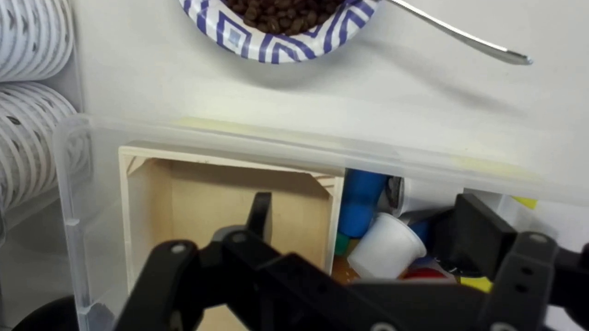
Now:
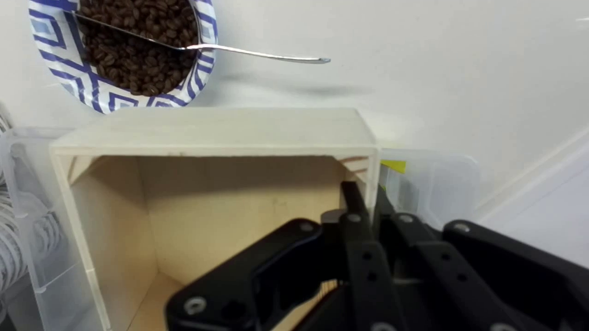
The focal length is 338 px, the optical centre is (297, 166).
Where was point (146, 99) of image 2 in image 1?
[262, 35]
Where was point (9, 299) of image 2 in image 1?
[12, 227]
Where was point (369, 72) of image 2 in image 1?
[536, 93]
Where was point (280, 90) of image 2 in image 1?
[420, 78]
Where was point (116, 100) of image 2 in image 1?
[226, 24]
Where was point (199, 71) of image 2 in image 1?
[349, 22]
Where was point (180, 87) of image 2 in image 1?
[311, 34]
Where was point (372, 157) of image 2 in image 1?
moved
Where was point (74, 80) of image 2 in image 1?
out of view
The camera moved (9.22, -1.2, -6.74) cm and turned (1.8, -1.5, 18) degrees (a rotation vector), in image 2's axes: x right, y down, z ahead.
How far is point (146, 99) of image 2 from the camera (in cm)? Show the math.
Match in image 1: (262, 35)
Lens distortion: small
Without the rotation = (262, 35) rotated by (-1.8, 1.5, -18) degrees = (235, 63)
Shift in x = 235 − 146 = 89 px
Pixels from centre = 235 − 297 = -62 px
Depth = (focal length × move right − pixels from centre × move ahead) ÷ shift = (338 × 9.22 − (-62) × (-6.74)) ÷ 89 = (3116.36 − 417.88) ÷ 89 = 2698.48 ÷ 89 = 30.3 cm
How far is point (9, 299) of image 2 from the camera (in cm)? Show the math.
Match in image 1: (12, 227)
Lens distortion: small
Without the rotation = (12, 227) rotated by (-1.8, 1.5, -18) degrees = (58, 320)
Shift in x = 58 − 9 = 49 px
Pixels from centre = 58 − 297 = -239 px
Depth = (focal length × move right − pixels from centre × move ahead) ÷ shift = (338 × 9.22 − (-239) × (-6.74)) ÷ 49 = (3116.36 − 1610.86) ÷ 49 = 1505.5 ÷ 49 = 30.7 cm
